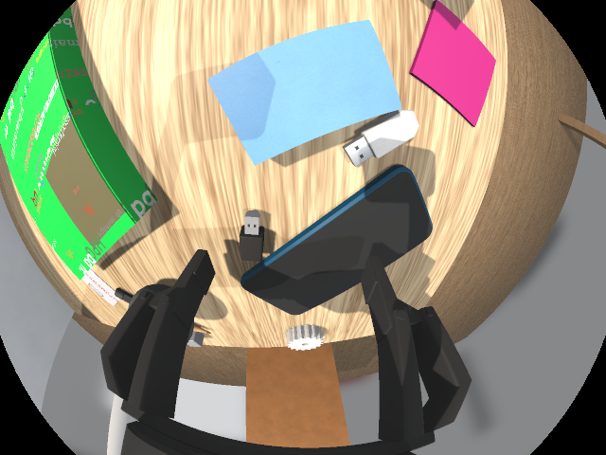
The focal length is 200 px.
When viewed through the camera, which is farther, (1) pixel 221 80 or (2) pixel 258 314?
(2) pixel 258 314

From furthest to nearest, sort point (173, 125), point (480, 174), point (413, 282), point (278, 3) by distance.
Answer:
point (413, 282) → point (480, 174) → point (173, 125) → point (278, 3)

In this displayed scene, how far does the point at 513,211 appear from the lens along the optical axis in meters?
1.069

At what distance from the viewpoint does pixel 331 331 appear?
0.218 meters

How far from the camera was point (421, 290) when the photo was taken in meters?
0.191

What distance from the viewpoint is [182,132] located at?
0.084 meters

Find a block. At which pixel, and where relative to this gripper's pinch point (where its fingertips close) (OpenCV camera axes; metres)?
[306, 88], offset (0.011, -0.075, -0.047)

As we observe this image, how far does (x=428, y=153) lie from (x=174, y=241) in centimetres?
18.0

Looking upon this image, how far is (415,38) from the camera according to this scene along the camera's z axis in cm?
6.1

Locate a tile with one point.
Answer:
(448, 69)

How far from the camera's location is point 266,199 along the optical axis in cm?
11.2

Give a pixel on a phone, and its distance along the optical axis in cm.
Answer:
(344, 245), 12.7 cm

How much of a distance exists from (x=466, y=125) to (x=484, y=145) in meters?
0.029

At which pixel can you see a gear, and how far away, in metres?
(304, 336), 0.191 metres

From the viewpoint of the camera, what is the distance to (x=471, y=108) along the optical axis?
0.080 metres

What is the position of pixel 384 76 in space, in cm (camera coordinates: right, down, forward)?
(3.3, -6.1, 6.0)

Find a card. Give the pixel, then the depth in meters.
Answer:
(100, 287), 0.149 meters

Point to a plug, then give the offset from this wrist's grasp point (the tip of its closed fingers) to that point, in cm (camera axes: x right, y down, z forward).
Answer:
[252, 238], offset (-1.9, -1.6, 0.1)

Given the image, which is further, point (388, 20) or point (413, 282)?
point (413, 282)

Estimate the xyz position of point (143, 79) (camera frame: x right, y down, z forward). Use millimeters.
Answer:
(-85, -79, 61)

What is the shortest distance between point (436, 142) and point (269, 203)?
0.112 metres

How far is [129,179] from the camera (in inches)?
3.22

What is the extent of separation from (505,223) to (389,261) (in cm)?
200.1
